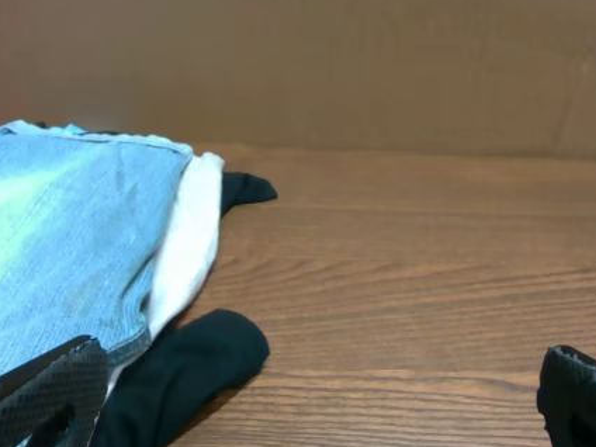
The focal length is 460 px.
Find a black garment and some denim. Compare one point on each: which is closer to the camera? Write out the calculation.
Black garment: pixel (204, 356), depth ≈ 27.2 cm
Denim: pixel (23, 215), depth ≈ 33.5 cm
Compare the depths: 27.2 < 33.5
Answer: black garment
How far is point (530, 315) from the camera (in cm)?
36.4
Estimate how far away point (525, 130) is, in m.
0.63
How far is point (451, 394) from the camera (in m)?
0.29
